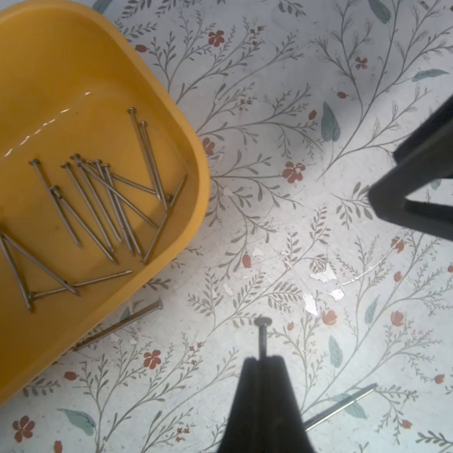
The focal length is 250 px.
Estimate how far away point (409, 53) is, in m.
0.224
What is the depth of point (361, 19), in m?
0.223
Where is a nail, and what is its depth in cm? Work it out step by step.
Location: (35, 162)
Edge pixels: (33, 159), (81, 245)
Apparent span = sqrt((81 - 33)^2 + (245 - 159)^2) = 98 px
True span ≈ 7.3 cm
Depth = focal length * true span / apparent span = 250 * 7.3 / 98 = 18.6 cm
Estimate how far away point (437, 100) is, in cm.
22.2
